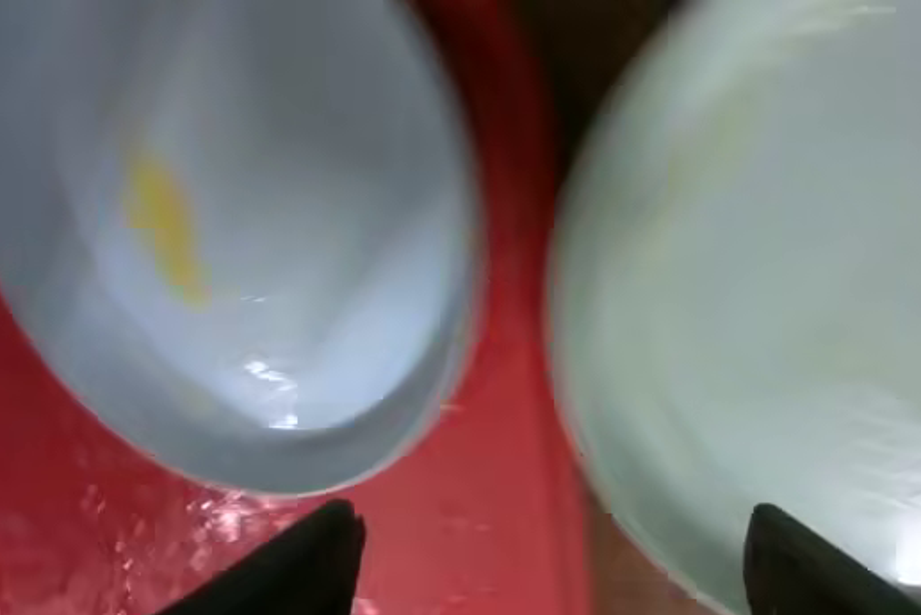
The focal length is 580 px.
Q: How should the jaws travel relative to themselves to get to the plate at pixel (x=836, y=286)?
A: 7.5 centimeters right; 1.6 centimeters up; 6.9 centimeters forward
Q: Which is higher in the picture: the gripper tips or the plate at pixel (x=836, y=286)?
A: the plate at pixel (x=836, y=286)
